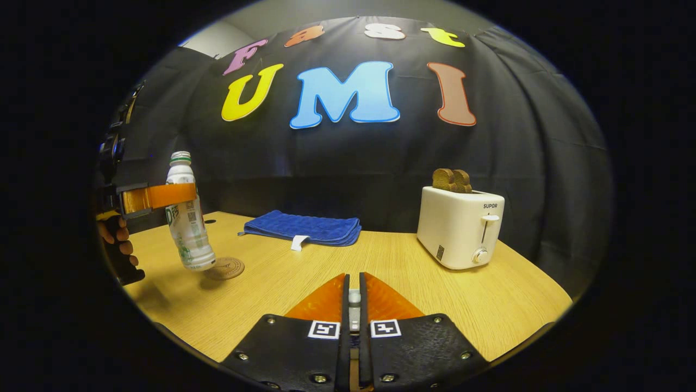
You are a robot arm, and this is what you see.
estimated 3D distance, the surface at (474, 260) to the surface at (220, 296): 45 centimetres
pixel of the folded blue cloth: (304, 227)
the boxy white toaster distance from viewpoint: 26 centimetres
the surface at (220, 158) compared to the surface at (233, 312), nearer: the surface at (233, 312)
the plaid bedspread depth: not in the image
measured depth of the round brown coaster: 26 centimetres
